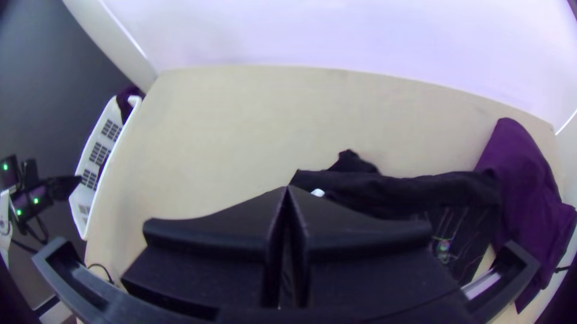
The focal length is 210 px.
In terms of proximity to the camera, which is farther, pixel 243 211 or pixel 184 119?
pixel 184 119

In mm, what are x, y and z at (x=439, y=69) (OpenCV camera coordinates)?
(367, -165, 384)

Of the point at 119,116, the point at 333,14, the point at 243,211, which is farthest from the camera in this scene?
the point at 119,116

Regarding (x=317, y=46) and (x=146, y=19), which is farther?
(x=146, y=19)

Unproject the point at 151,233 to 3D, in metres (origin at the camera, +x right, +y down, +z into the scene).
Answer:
(-0.032, 0.022, 0.036)

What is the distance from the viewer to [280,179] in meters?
0.312

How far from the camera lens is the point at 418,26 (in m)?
0.325

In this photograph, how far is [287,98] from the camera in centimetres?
38.3

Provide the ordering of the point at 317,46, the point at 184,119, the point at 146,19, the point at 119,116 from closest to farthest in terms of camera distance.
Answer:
the point at 184,119 → the point at 317,46 → the point at 146,19 → the point at 119,116

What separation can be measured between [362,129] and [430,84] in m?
0.177

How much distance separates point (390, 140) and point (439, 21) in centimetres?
28.7

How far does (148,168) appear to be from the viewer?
400 mm

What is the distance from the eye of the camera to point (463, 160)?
24.0 centimetres

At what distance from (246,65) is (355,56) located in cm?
26.9

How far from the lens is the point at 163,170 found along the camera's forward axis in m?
0.384

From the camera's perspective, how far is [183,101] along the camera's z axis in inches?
18.62

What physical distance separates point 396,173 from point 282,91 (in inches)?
10.06

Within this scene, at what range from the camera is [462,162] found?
23.9 centimetres

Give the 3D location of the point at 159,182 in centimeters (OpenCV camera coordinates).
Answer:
(-27.6, 9.5, 37.2)

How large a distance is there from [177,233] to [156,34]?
0.882 meters

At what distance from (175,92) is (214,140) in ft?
0.803

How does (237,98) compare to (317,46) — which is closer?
(237,98)

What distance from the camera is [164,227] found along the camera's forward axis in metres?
0.038
